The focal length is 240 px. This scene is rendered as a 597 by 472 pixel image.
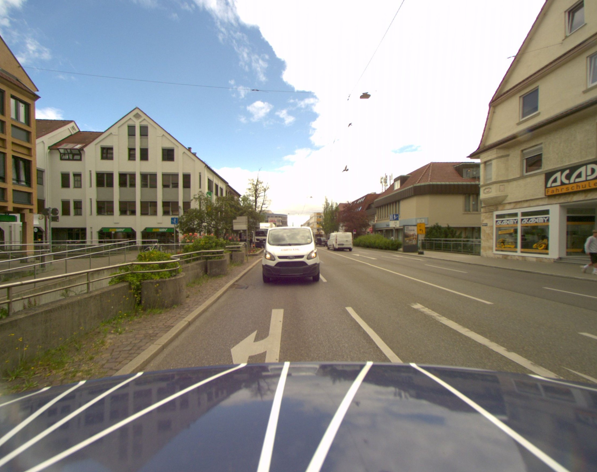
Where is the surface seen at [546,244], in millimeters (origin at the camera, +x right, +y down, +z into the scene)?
(12921, 466, 13387)

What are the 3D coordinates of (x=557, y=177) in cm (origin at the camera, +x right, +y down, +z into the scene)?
(1274, -288, 1275)

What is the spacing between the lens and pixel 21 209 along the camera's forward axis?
12.9 metres

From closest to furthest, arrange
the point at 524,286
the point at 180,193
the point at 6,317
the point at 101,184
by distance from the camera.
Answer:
the point at 6,317
the point at 524,286
the point at 180,193
the point at 101,184

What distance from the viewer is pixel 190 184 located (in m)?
33.2

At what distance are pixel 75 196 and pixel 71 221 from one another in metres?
3.03

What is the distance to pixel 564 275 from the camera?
10.3m

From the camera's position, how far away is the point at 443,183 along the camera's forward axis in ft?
101

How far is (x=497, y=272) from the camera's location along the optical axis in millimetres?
12024

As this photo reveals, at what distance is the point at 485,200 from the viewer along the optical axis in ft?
55.1

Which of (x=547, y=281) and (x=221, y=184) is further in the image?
(x=221, y=184)

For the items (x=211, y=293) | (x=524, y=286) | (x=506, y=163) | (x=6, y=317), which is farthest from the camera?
(x=506, y=163)

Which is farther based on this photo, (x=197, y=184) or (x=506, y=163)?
(x=197, y=184)

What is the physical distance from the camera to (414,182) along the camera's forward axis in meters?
34.3

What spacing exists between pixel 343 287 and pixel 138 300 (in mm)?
5788

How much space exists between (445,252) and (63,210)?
141 ft

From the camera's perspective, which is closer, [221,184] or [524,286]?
[524,286]

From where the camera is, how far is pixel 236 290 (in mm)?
7865

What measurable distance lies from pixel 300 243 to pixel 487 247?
14399mm

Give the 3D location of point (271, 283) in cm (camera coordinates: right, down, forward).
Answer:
(-101, 175, 889)

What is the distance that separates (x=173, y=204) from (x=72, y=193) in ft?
39.5

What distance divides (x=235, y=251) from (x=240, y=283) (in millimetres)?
5199

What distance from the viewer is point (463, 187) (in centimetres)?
3100
